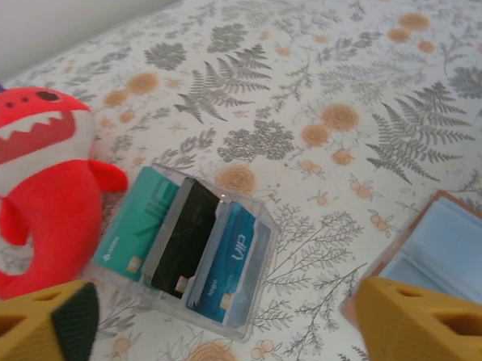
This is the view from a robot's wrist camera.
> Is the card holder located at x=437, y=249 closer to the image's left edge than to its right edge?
no
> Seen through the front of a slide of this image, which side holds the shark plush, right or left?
left
